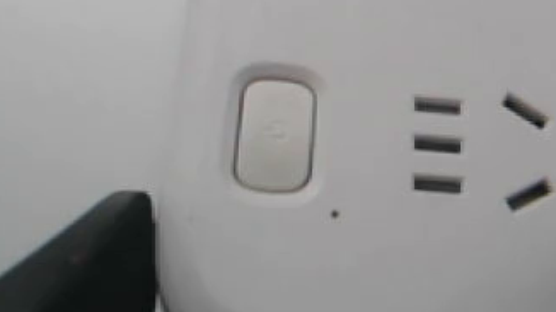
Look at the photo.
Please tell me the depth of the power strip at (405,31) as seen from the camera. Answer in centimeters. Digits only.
12.6
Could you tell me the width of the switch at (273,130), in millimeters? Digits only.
10
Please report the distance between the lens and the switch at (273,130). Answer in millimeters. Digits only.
117
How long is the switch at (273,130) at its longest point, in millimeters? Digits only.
16
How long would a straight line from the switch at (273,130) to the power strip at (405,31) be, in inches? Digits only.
1.0
